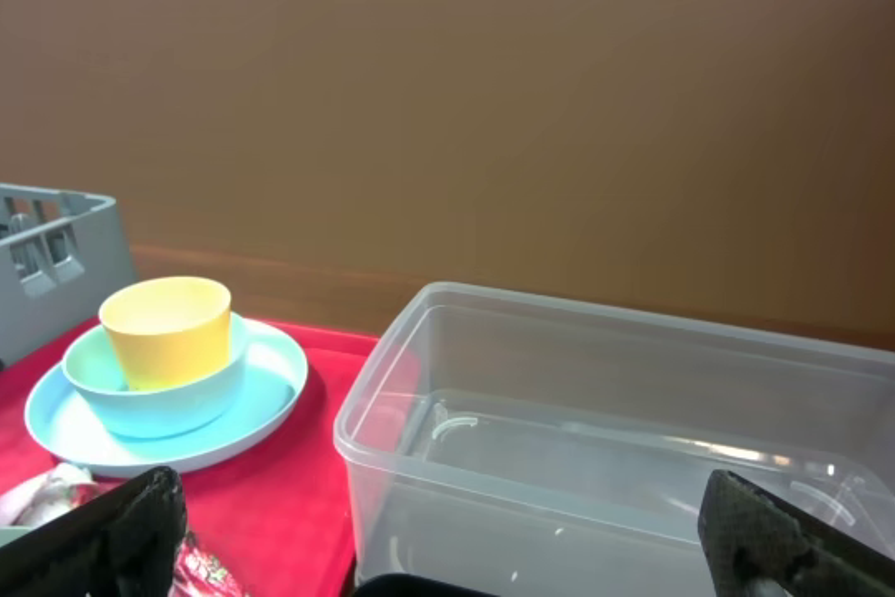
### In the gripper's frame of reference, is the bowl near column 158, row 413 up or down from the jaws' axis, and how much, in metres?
down: 0.130

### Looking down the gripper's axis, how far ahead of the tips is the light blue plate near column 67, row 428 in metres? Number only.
0.211

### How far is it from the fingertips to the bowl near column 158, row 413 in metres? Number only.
0.292

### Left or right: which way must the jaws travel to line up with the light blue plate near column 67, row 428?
left

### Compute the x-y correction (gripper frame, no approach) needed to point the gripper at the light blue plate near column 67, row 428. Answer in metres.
left: 0.250 / down: 0.155

